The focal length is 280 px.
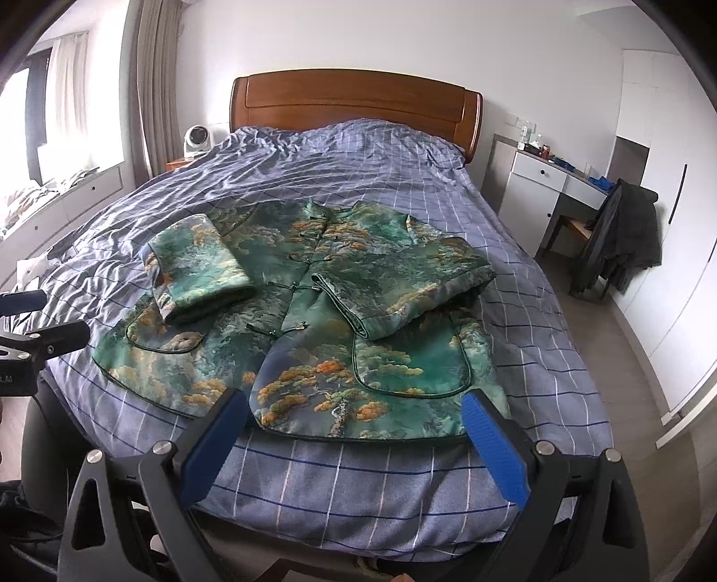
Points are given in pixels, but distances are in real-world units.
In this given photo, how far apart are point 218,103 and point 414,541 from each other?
2.751 meters

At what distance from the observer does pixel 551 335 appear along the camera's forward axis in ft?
1.305

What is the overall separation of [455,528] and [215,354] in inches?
13.08

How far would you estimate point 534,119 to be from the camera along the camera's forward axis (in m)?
1.380

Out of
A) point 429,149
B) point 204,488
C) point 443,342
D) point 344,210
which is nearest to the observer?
point 204,488

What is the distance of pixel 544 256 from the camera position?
6.227 feet

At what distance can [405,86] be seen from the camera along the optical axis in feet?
4.547

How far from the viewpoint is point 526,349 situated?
0.370m

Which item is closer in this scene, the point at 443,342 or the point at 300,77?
the point at 443,342

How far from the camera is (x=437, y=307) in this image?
15.27 inches

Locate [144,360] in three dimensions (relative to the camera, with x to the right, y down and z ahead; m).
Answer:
(-0.267, 0.066, 0.271)

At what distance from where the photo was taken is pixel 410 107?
1472 millimetres

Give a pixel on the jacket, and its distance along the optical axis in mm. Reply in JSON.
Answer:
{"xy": [313, 331], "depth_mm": 323}

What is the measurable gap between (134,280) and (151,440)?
33.0 cm

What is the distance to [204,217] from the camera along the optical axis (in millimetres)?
533

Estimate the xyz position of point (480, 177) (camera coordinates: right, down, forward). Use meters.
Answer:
(0.988, -1.032, 1.816)

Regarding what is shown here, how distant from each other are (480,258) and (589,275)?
159.4 cm

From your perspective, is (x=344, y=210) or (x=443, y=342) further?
(x=344, y=210)
